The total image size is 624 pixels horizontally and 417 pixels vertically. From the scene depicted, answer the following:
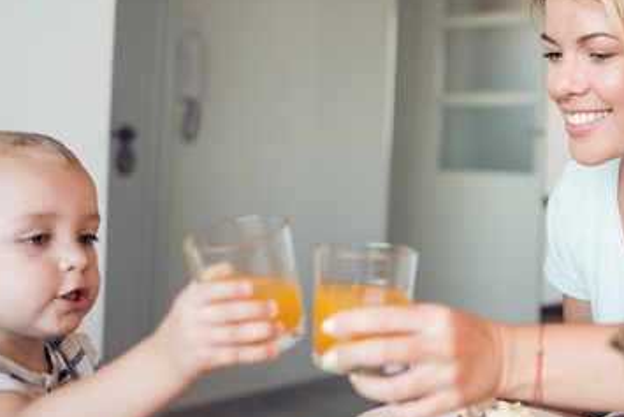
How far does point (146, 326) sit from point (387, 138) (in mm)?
1733

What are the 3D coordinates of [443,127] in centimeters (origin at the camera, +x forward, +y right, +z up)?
(546, 79, 48)

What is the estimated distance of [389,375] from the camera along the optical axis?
2.68ft

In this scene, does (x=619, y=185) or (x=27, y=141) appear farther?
(x=619, y=185)

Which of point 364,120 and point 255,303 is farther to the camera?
point 364,120

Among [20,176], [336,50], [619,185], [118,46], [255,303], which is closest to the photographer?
[255,303]

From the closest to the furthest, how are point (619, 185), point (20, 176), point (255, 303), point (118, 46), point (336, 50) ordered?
point (255, 303) < point (20, 176) < point (619, 185) < point (118, 46) < point (336, 50)

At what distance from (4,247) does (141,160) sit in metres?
2.96

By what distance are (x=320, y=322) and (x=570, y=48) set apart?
0.84 metres

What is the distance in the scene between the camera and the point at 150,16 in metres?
4.06

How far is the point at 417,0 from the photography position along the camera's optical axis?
18.1 feet

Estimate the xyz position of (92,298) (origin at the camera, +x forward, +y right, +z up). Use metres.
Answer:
(1.22, -0.29, -0.12)

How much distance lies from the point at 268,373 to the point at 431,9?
7.78 ft

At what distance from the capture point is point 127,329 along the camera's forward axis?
161 inches

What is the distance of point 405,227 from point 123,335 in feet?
6.96

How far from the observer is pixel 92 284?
1215mm

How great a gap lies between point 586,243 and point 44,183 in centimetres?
95

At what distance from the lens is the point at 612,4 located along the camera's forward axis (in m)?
1.39

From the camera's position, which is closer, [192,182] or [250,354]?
[250,354]

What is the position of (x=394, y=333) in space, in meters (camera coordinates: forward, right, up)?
(0.79, 0.07, -0.11)

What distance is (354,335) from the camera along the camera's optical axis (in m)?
0.78

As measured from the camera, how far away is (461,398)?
2.65 feet

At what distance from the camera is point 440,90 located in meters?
5.45
